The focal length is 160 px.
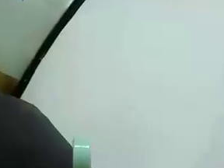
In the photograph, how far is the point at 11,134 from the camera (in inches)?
16.45

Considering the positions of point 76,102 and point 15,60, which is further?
point 15,60

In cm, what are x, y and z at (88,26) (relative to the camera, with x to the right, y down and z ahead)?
(-12.4, -34.7, 92.7)

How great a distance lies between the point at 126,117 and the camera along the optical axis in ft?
1.969

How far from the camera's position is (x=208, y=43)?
1.816 ft

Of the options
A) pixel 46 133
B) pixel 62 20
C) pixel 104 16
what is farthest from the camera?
pixel 62 20

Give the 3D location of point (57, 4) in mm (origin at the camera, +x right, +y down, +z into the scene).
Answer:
(-345, -563, 993)

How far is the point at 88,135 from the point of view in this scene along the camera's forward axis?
64.3 cm

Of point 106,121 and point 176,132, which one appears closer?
point 176,132

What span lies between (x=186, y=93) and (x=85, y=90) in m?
0.438

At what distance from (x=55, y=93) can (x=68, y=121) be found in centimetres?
19.2

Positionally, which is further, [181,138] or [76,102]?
[76,102]

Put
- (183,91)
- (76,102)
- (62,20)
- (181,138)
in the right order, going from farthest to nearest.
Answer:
(62,20) → (76,102) → (183,91) → (181,138)

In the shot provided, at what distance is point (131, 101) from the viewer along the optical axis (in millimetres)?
617

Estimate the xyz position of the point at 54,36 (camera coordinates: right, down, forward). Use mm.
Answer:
(-373, -332, 1041)

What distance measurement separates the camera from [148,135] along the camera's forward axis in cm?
53.4

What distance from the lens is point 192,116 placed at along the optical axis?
1.612 feet

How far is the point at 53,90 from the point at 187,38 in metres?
0.711

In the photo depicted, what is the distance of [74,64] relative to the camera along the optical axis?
2.794 feet

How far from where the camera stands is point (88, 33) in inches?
35.26

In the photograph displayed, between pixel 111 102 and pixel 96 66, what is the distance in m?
0.207

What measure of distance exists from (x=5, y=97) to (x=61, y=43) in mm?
490

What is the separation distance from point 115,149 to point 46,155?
0.248 meters
